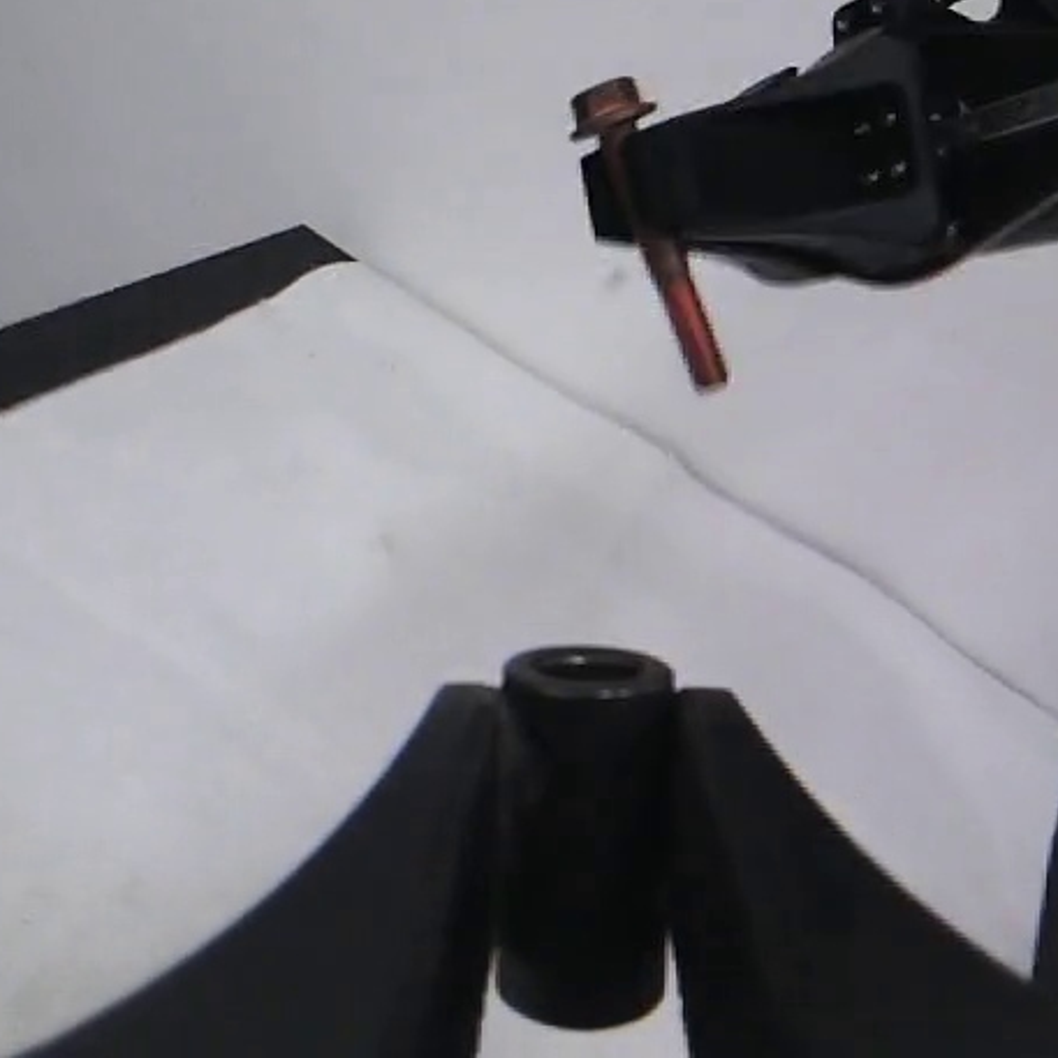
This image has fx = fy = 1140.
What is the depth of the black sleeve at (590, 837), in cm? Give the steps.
Actual span ≈ 1.6 cm
Edge pixels: (503, 836), (667, 839)
Span in pixels = √((667 − 503)² + (839 − 836)²) = 164 px
Distance = focal length × actual span ÷ span in pixels = 1140 × 1.6 ÷ 164 = 11.1 cm
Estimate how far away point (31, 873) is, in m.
0.415
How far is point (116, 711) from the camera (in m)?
0.477
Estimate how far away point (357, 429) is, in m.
0.672
